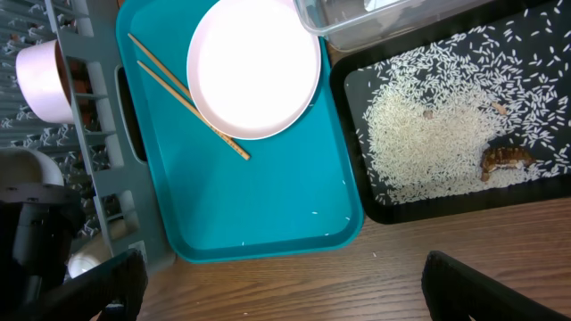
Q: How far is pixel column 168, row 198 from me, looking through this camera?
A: 453 mm.
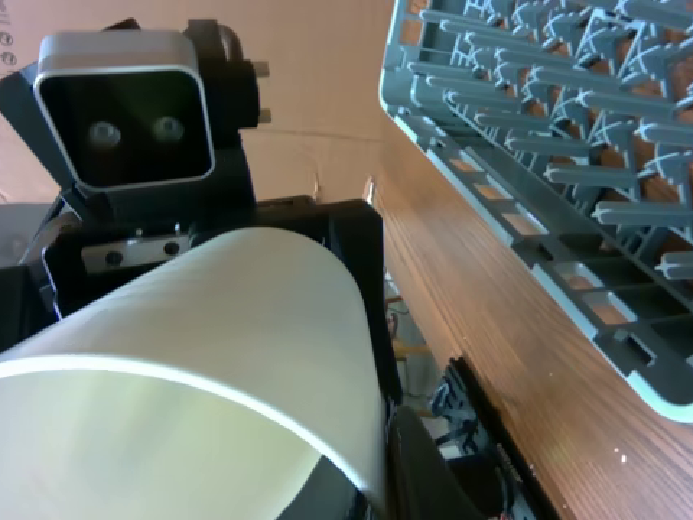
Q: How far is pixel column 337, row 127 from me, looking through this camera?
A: 816 mm.
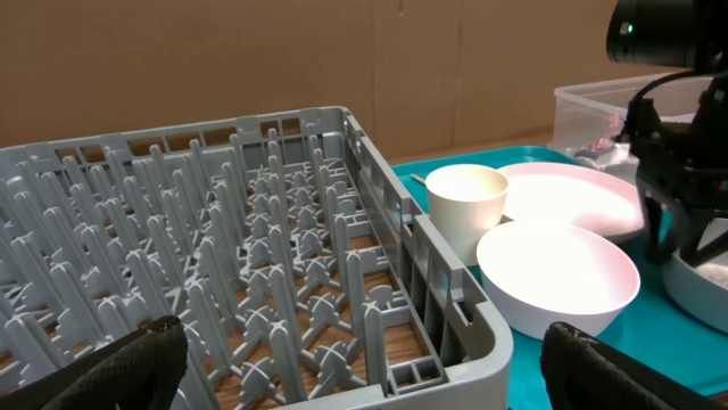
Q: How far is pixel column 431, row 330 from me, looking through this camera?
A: 279 mm.
